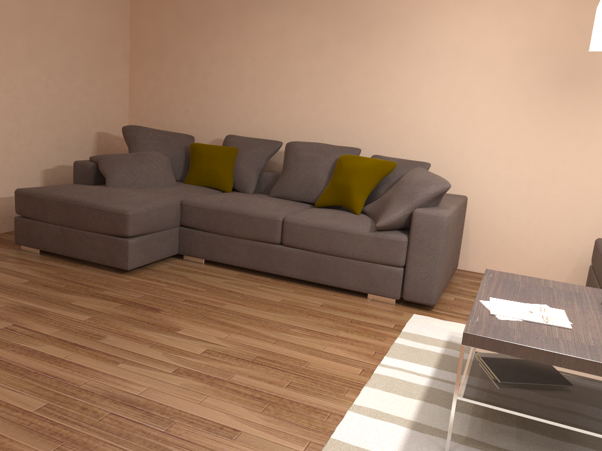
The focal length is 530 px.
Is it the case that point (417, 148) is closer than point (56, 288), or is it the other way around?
point (56, 288)

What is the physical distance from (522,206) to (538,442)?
2.94 metres

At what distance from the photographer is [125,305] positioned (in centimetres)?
362

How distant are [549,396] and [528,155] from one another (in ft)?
10.1

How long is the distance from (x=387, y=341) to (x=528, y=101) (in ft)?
9.00

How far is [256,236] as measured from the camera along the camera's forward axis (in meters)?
4.41

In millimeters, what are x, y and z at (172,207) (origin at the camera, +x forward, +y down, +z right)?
(4577, -157, -1104)

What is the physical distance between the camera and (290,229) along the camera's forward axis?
4.28 m

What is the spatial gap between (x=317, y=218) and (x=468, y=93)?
1.96m

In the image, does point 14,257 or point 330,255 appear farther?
point 14,257

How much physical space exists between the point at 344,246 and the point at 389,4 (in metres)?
2.55

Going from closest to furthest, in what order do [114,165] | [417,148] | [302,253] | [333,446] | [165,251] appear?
1. [333,446]
2. [302,253]
3. [165,251]
4. [114,165]
5. [417,148]

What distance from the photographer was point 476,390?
227 cm

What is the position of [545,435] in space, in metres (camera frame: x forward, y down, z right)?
(2.45, 0.97, 1.13)

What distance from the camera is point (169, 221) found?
4566 millimetres

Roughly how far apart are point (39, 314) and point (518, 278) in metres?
2.91

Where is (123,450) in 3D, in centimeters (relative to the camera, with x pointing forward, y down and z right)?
(212, 90, -71)

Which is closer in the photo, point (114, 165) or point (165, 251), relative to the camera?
point (165, 251)

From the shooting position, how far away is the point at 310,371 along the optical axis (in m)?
2.90

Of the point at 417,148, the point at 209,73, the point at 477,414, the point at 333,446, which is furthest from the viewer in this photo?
the point at 209,73

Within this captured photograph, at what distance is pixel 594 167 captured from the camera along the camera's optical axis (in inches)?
182

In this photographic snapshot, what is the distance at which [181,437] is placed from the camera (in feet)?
7.31

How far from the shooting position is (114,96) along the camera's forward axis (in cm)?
628
